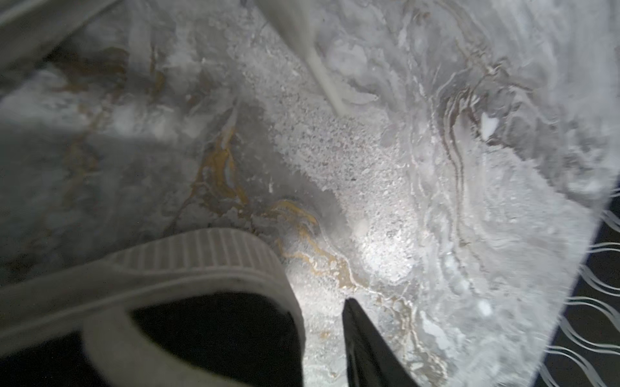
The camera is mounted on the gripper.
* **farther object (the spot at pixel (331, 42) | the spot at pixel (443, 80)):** The spot at pixel (443, 80).
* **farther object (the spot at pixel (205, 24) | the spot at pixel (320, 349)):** The spot at pixel (320, 349).
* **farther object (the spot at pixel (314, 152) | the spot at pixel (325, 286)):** The spot at pixel (325, 286).
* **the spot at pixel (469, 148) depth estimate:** 16.7 cm.
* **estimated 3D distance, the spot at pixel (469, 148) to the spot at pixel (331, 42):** 13.4 cm.
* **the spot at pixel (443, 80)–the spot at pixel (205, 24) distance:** 14.3 cm.
